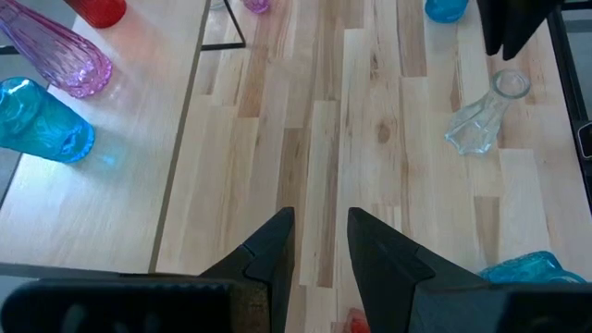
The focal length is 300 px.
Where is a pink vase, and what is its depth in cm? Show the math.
Position in the image: (67, 58)
Edges: (37, 69), (62, 26)
Span in the image = sqrt((62 - 37)^2 + (69 - 26)^2) = 50 px
True span ≈ 5.6 cm
Depth = focal length * true span / span in the image = 300 * 5.6 / 50 = 33.6 cm
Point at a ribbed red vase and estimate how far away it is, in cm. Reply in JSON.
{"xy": [102, 13], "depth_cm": 39.0}
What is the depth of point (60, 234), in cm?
31.1
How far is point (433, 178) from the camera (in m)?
0.417
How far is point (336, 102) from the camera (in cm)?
48.0
